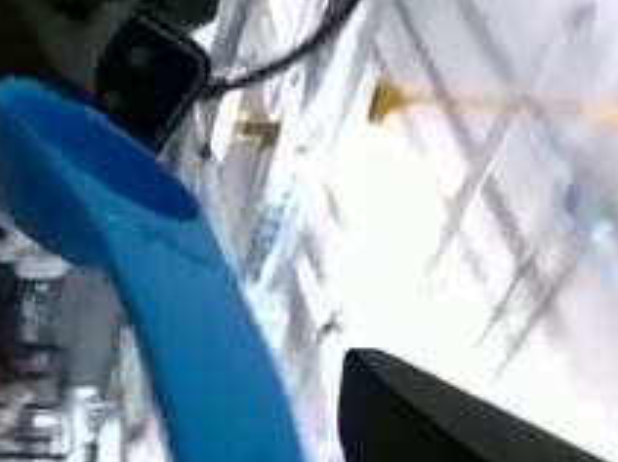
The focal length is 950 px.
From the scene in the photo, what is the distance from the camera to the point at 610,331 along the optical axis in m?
3.37

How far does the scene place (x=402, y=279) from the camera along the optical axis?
14.536 ft

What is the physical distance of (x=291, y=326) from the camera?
17.427 ft

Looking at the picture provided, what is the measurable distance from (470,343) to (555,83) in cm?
107.7

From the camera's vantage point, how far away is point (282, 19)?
5147 mm

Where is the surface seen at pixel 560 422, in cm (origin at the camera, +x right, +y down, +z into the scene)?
(82.2, 65.6, 354.9)

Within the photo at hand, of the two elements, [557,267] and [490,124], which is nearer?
[557,267]

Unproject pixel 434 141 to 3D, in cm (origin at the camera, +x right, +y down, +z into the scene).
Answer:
(50.0, -38.3, 428.4)

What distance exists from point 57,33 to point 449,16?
409.8 cm

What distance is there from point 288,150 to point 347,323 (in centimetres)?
93.4

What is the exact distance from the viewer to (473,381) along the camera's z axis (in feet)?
13.14

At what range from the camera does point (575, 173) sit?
351.0 cm

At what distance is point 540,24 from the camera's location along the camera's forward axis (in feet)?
12.16

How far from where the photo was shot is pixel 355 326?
4736 mm

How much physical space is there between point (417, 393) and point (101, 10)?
19.3 cm

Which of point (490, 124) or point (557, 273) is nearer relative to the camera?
point (557, 273)

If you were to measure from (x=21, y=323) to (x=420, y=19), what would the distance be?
2263mm

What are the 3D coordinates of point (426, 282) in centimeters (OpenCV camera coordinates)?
(46.2, 21.6, 427.2)

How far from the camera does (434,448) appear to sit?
0.09 metres

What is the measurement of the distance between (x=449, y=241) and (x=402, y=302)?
0.43 m
